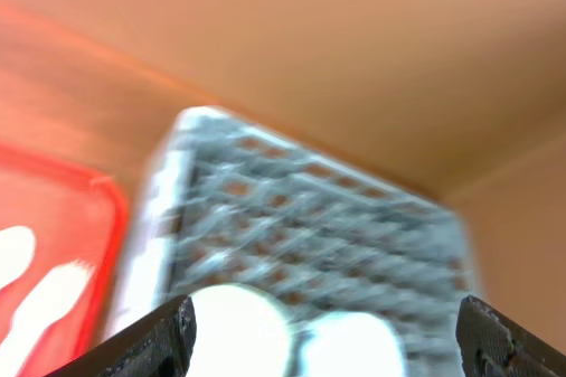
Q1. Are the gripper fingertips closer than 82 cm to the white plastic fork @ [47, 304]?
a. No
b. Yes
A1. b. Yes

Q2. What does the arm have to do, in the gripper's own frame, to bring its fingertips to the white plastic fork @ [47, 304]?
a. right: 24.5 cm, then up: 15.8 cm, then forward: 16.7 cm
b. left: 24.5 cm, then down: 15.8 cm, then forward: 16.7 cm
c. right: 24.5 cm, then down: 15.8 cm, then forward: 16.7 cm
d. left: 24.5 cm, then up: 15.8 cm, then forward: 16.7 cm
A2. b. left: 24.5 cm, then down: 15.8 cm, then forward: 16.7 cm

